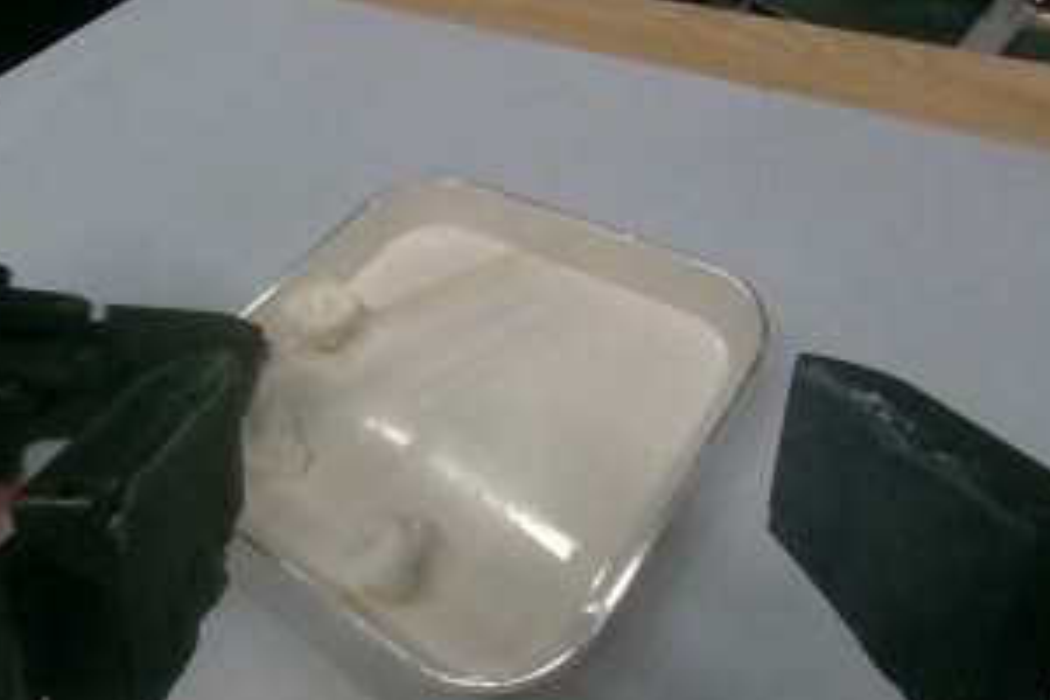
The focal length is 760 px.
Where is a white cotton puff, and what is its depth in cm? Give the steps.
Position in the image: (379, 568)
Edges: (369, 598), (407, 515)
Size in pixels = √((407 - 369)² + (598 - 515)²) = 91 px
Actual size ≈ 2.4 cm
Depth = focal length × actual size / size in pixels = 760 × 2.4 / 91 = 20.0 cm
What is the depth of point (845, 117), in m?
0.30
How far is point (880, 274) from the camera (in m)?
0.25
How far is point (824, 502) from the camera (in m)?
0.09
